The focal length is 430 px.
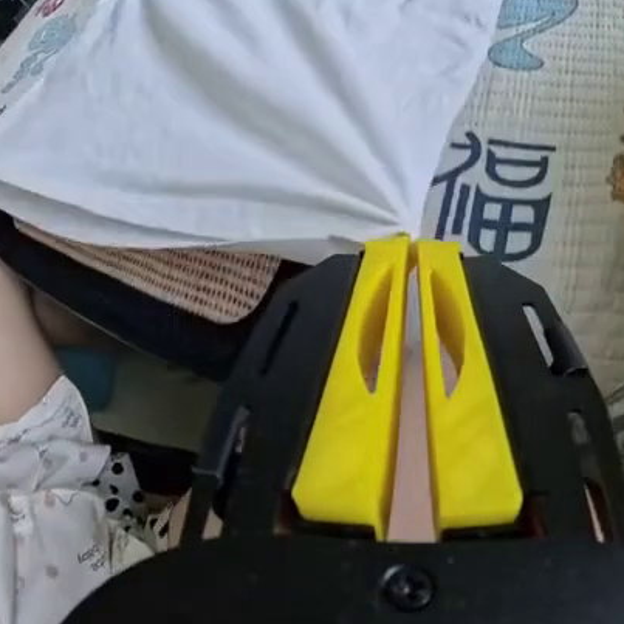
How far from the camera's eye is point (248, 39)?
43.0 cm

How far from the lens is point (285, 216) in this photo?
1.200 ft

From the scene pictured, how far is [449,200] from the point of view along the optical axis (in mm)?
327

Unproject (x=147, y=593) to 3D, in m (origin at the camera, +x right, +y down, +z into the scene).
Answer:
(-0.024, 0.038, 0.052)

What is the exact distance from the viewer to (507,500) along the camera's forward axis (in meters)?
0.059

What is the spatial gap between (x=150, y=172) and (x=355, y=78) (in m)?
0.234

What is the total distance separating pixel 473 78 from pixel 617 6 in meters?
0.190

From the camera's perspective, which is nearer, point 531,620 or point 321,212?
point 531,620

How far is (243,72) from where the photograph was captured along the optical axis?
16.47 inches

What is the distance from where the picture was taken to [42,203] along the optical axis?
0.525 m

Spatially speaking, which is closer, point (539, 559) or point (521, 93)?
point (539, 559)

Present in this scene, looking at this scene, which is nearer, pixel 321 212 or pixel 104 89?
pixel 321 212

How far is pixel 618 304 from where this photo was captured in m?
0.263

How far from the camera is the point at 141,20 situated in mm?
541

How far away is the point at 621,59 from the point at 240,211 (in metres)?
0.381

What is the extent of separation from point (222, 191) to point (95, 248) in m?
0.183

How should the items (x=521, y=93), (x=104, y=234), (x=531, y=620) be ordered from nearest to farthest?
(x=531, y=620) < (x=521, y=93) < (x=104, y=234)

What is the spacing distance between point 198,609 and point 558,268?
31.3 cm

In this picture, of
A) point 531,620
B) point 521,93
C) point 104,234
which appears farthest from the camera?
point 104,234

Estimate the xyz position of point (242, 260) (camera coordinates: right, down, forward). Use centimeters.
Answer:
(-6.2, -4.4, 38.9)

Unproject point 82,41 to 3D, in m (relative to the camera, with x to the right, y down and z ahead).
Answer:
(-0.418, -0.435, 0.621)

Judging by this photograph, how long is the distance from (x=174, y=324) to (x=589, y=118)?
42.0cm

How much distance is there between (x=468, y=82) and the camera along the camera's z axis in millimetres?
332
